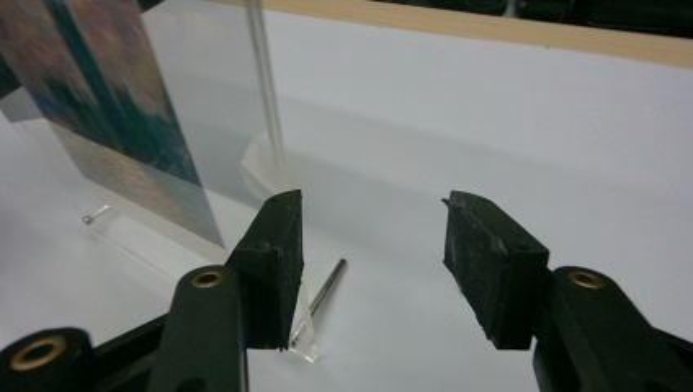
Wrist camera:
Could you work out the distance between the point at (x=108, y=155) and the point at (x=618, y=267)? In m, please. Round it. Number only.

0.32

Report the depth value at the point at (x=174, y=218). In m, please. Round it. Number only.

0.20

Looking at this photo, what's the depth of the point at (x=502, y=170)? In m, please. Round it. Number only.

0.29

